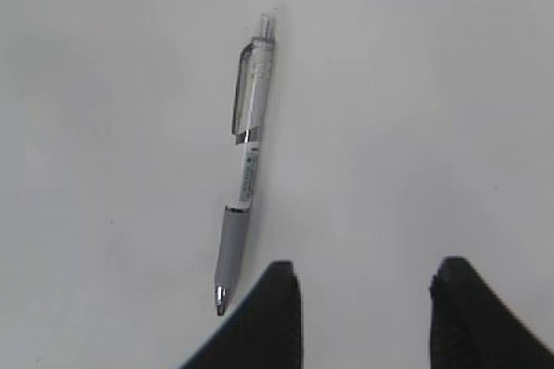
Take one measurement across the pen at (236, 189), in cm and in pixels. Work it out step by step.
Physical span ≈ 15.0 cm
Endpoints: (218, 314), (263, 15)
Apparent span = sqrt((263 - 218)^2 + (314 - 15)^2) = 302 px
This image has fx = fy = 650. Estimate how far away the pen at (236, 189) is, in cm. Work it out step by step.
Distance = focal length * physical span / apparent span = 650 * 15.0 / 302 = 32.3 cm
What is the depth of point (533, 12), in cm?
30.0
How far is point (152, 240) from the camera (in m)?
0.337
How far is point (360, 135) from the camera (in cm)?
31.7
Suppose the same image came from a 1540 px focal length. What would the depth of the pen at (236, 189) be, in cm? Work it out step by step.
Distance = focal length * physical span / apparent span = 1540 * 15.0 / 302 = 76.5 cm
